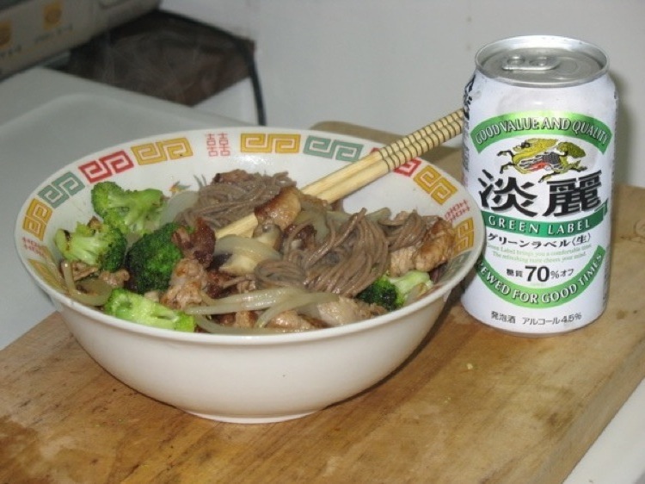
Operator: Quick check: width of the sliced onion at <245, 301>, in millimetres? Number only.
Robot: 7
Operator: How far is the sliced onion at <245, 301> located from the bowl at <246, 358>, in millimetres? Number only.
Robot: 47
Operator: Is the stir fry the larger one, or is the beer can at <539, 183>?
Robot: stir fry
Operator: longest dimension the broccoli floret at <146, 312>
[millimetres] Number only.
Robot: 36
Operator: Now find how far the beer can at <539, 183> is from the chopstick at <369, 167>. [millimetres] Number only.
Robot: 88
